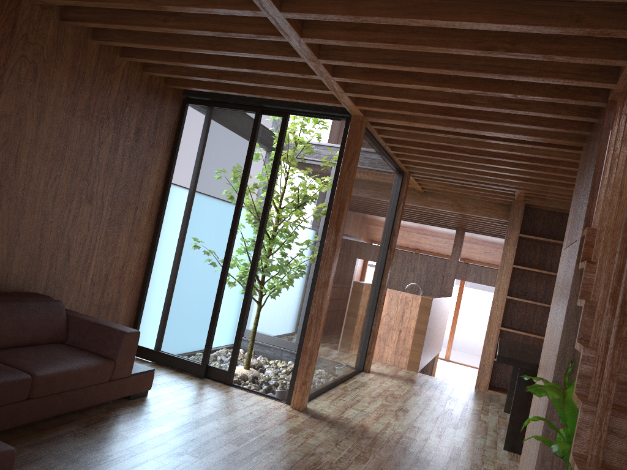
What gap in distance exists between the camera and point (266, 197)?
14.6 ft

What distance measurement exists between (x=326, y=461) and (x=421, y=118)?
2.46 metres

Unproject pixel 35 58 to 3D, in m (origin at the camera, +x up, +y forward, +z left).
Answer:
(1.09, 3.30, 1.75)

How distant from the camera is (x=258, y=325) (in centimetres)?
657

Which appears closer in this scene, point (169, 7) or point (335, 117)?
point (169, 7)

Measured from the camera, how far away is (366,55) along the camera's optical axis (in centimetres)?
305

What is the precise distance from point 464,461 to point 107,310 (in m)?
2.92

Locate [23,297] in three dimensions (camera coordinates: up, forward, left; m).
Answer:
(-0.36, 3.33, 1.83)

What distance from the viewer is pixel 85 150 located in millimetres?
3807

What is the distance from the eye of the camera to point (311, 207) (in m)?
6.50

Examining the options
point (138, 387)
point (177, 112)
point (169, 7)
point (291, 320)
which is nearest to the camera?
point (169, 7)

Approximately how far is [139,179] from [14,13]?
154cm

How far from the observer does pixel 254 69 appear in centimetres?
359

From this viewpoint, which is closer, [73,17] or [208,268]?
[73,17]

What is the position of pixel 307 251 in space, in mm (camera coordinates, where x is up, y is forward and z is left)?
(-163, 6461, 175)

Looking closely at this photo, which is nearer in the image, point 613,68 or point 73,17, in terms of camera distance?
point 613,68

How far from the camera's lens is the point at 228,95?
4.57 m

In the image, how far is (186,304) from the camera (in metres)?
4.55

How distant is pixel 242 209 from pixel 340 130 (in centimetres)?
239

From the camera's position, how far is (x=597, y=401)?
6.25 feet

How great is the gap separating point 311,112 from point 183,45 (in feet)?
4.03

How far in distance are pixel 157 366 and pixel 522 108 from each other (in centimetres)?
340

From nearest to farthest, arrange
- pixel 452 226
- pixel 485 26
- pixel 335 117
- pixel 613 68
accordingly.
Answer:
pixel 485 26
pixel 613 68
pixel 335 117
pixel 452 226
